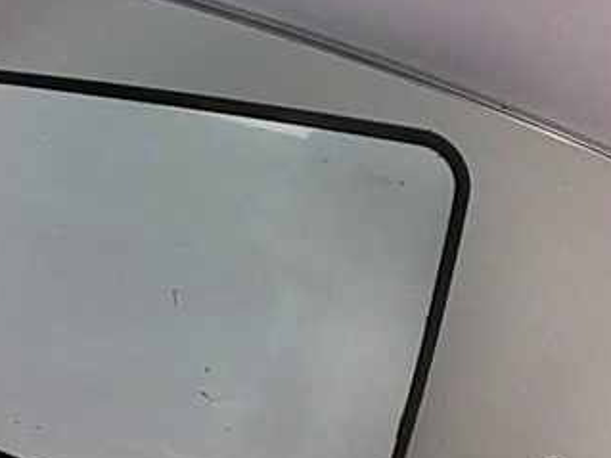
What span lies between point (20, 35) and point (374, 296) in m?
0.52

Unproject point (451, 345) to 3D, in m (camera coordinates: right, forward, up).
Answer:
(0.094, 0.415, -0.075)

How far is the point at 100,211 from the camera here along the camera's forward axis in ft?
0.88

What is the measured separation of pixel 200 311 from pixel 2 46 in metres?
0.46

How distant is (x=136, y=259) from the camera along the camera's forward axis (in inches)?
10.67

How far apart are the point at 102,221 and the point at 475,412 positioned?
0.25 meters

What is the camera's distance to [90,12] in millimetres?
633

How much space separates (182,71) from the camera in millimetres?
574

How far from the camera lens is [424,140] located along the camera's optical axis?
238mm

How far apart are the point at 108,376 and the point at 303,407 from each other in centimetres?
9.2

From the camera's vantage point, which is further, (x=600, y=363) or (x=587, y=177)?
(x=587, y=177)

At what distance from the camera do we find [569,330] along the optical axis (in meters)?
0.42

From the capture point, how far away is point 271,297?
0.27m

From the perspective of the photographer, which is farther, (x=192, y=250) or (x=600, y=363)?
(x=600, y=363)

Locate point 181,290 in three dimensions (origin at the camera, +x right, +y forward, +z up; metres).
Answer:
(-0.052, 0.272, -0.026)

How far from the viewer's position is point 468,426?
37.9cm

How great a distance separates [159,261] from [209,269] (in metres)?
0.02

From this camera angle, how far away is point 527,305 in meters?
0.44

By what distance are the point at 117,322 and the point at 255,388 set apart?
0.07 metres

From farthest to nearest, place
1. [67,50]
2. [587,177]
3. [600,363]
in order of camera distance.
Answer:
[67,50] > [587,177] > [600,363]

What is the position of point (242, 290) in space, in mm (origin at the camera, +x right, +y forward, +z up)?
(-26, 267, -25)

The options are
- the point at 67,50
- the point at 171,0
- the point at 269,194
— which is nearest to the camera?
the point at 269,194
